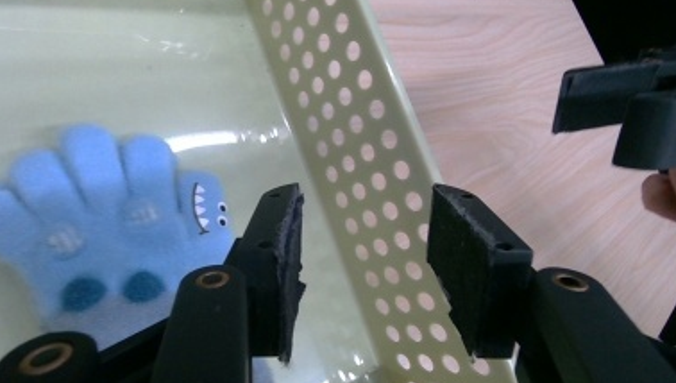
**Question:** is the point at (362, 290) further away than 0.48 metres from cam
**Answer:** no

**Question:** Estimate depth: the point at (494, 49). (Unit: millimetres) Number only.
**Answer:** 394

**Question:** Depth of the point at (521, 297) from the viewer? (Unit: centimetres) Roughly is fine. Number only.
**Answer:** 7

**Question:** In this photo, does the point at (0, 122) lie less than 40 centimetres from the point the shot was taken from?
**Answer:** yes

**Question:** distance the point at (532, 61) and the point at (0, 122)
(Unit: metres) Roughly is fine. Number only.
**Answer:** 0.46

